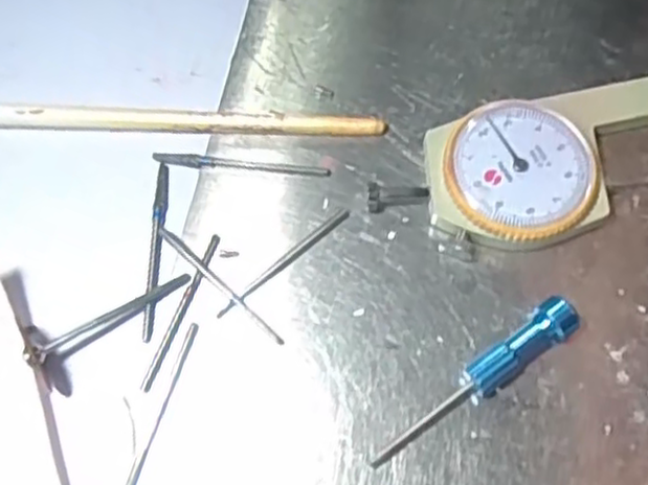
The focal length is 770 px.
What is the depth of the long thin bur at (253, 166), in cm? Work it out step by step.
Opposite edges: (152, 158), (331, 172)
Physical size parallel to the image plane ≈ 5.0 cm
Size in the image = √((331 - 152)² + (172 - 158)²) = 180 px
Depth = focal length × physical size / size in the image = 770 × 5.0 / 180 = 21.4 cm
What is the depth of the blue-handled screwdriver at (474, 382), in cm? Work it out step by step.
Opposite edges: (371, 465), (574, 306)
Physical size parallel to the image plane ≈ 6.1 cm
Size in the image = √((574 - 371)² + (465 - 306)²) = 258 px
Depth = focal length × physical size / size in the image = 770 × 6.1 / 258 = 18.2 cm
